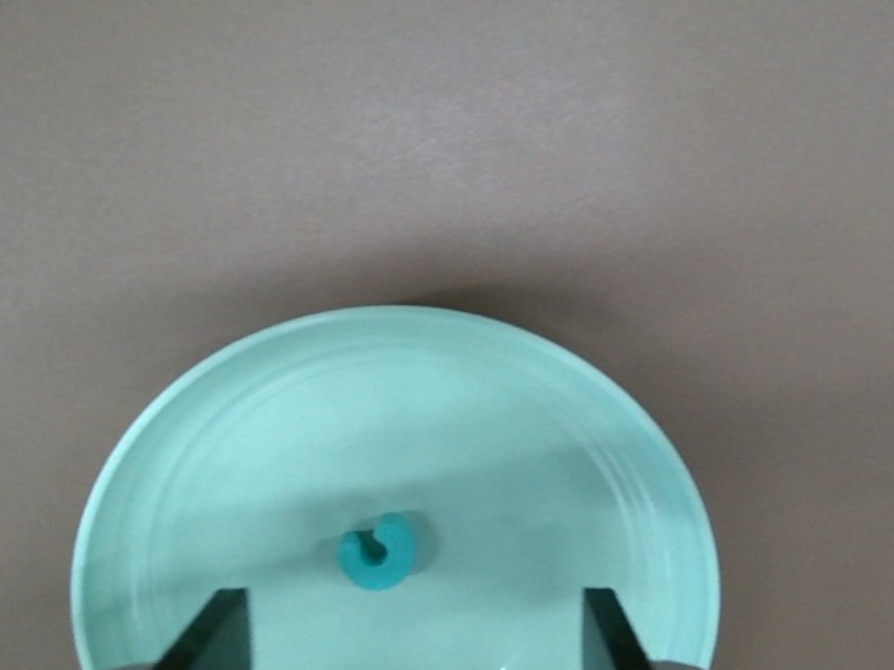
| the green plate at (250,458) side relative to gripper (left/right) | Left |
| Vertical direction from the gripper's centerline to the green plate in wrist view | Up |
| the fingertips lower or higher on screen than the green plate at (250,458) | Lower |
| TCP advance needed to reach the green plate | 0.05 m |
